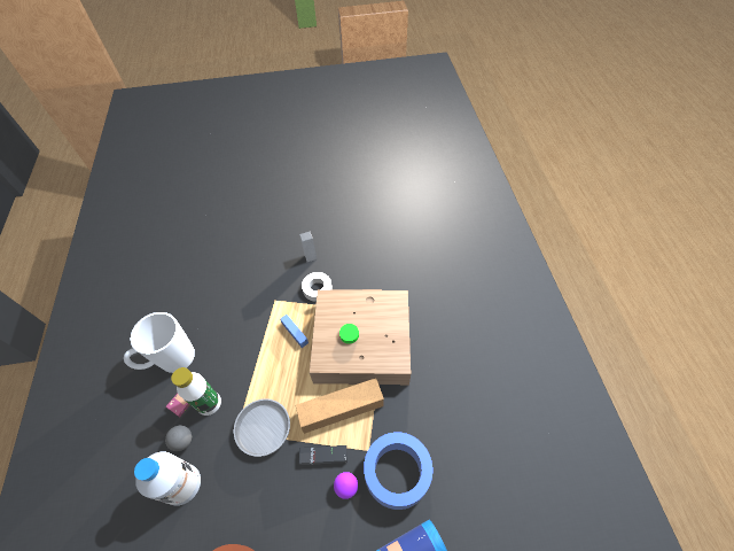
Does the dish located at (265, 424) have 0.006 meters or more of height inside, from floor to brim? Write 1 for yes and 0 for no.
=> 1
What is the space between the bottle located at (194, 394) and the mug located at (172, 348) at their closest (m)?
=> 0.062
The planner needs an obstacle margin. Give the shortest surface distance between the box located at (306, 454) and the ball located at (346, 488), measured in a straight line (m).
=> 0.019
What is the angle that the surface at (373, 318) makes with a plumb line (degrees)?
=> 90
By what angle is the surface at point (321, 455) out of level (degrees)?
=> 0
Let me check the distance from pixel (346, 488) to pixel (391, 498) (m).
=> 0.073
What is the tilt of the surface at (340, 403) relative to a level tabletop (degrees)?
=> 0
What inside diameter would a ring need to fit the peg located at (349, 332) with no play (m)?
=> 0.036
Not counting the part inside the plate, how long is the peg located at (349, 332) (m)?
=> 0.013
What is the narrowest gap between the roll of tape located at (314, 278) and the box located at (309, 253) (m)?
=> 0.045
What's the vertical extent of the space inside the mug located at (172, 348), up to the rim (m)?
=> 0.105
